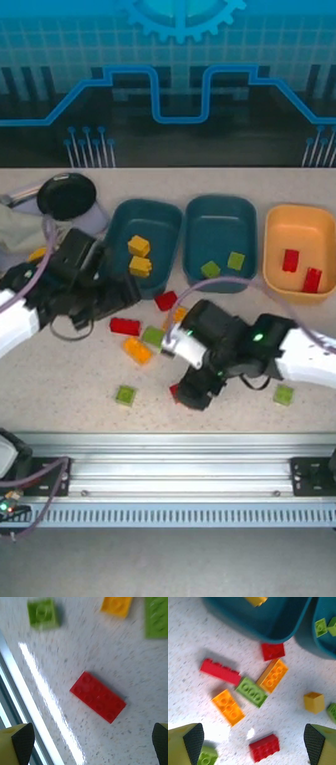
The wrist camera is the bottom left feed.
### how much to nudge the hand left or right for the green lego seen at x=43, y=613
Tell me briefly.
Close to 60 mm to the left.

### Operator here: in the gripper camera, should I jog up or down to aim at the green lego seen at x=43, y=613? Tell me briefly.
Move up in the image.

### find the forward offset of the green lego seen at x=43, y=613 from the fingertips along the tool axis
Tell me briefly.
125 mm from the fingertips.

